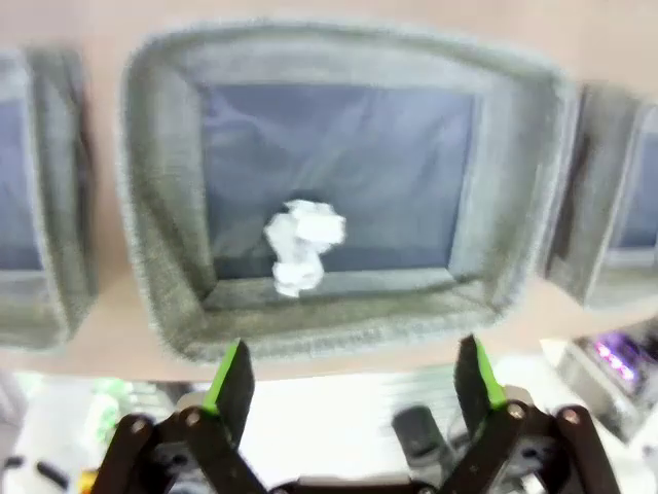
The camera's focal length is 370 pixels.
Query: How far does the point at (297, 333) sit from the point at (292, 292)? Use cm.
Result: 3.2
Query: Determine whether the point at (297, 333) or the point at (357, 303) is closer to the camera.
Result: point at (297, 333)
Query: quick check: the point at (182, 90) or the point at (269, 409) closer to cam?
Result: point at (182, 90)
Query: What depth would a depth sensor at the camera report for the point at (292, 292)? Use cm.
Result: 27.3
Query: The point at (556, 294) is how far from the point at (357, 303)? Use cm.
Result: 26.1
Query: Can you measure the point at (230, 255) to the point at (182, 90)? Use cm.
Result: 13.4
